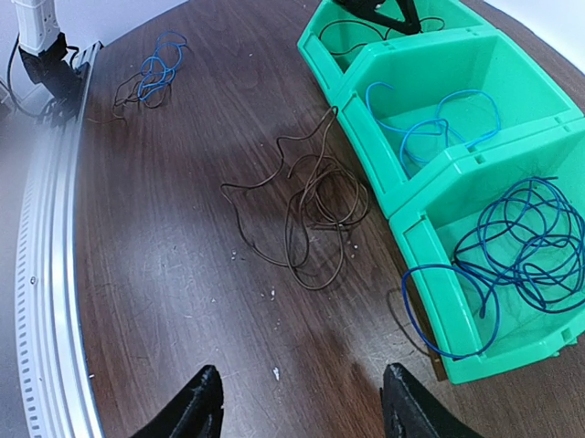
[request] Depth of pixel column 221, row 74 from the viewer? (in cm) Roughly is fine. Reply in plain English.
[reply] The depth of pixel column 221, row 74 is 37 centimeters.
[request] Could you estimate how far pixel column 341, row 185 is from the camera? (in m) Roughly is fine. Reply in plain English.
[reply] From the viewpoint of this photo, pixel column 341, row 185 is 0.26 meters away.
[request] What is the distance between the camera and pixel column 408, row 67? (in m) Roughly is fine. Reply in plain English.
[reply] The distance from the camera to pixel column 408, row 67 is 0.23 meters.
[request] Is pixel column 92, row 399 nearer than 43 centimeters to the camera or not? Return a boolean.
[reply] true
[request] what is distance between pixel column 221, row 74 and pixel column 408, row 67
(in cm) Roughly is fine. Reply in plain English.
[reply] The distance of pixel column 221, row 74 from pixel column 408, row 67 is about 25 centimeters.
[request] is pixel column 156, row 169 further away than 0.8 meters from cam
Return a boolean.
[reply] false
